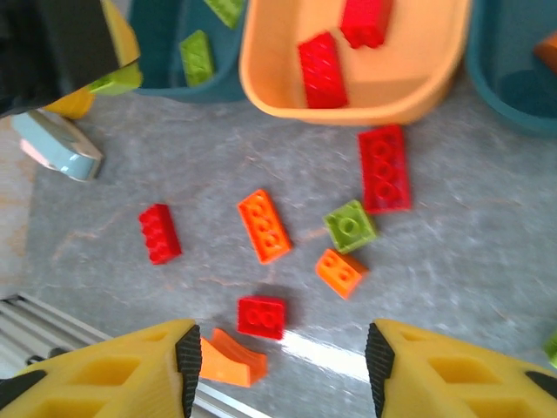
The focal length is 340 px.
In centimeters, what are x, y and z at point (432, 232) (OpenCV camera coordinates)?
(11.5, 2.0, 25.7)

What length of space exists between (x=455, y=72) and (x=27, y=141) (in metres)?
0.531

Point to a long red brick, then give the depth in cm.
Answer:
(384, 167), 26.1 cm

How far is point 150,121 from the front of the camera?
0.431m

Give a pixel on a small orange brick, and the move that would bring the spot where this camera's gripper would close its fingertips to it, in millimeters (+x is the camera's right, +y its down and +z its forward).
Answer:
(340, 271), offset (44, 14, 166)

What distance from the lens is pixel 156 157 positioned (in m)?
0.420

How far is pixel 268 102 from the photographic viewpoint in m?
0.275

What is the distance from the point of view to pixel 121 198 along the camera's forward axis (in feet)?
1.470

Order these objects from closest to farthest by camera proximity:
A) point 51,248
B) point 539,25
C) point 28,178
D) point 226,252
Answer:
point 539,25
point 226,252
point 51,248
point 28,178

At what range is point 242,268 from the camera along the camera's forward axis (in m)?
0.343

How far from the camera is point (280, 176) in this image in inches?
12.93

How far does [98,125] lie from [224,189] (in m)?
0.257

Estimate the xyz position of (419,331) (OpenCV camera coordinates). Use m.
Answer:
(0.033, 0.030, 0.081)

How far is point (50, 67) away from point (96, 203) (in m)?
0.355

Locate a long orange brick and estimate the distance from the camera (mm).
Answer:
(265, 225), 322 mm

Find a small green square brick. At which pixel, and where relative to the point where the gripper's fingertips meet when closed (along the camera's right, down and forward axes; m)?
(350,225), offset (0.054, -0.019, 0.178)

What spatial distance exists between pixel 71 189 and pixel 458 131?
1.702ft

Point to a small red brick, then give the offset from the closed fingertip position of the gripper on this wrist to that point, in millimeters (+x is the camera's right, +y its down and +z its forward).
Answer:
(261, 316), offset (-19, 63, 210)

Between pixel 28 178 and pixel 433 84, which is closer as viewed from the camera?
pixel 433 84

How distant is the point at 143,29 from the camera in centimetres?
37.1

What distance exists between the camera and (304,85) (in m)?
0.298

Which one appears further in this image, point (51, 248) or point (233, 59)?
point (51, 248)
